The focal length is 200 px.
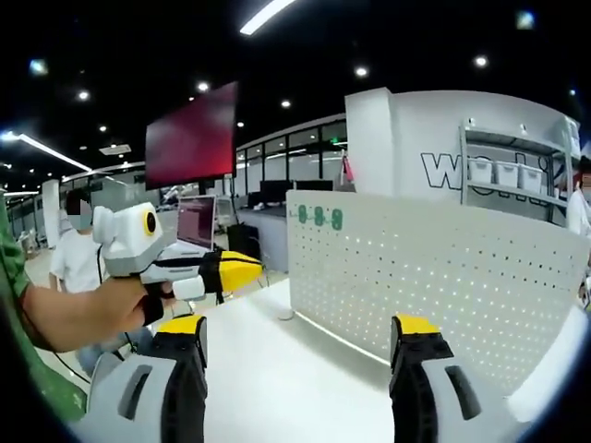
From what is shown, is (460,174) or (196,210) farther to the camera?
(460,174)

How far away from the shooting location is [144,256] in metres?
0.147

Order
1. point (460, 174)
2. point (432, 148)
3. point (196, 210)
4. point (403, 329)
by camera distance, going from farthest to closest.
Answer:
point (432, 148)
point (460, 174)
point (196, 210)
point (403, 329)

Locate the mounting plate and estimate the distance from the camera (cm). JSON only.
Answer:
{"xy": [434, 277], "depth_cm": 26.0}

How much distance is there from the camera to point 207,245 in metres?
0.752

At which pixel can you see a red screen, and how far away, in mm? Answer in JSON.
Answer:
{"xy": [189, 134], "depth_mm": 603}

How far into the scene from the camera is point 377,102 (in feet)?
6.958

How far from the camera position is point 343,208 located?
1.249 feet

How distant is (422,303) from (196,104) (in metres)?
0.918

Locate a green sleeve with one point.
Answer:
[14, 277]

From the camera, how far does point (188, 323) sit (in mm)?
89

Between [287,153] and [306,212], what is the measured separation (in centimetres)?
451.3

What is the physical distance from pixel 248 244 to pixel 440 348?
8.759ft

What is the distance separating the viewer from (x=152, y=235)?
0.170 metres

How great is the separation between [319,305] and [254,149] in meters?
5.610

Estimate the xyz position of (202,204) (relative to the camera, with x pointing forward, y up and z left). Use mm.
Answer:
(772, 104, 417)

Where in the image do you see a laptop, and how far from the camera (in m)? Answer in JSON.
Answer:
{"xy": [195, 224], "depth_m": 0.799}

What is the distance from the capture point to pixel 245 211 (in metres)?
2.839

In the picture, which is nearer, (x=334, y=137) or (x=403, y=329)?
(x=403, y=329)

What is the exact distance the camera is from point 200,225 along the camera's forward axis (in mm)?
776

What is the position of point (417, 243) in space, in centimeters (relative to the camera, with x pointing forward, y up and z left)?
(27.8, -2.4, -19.5)
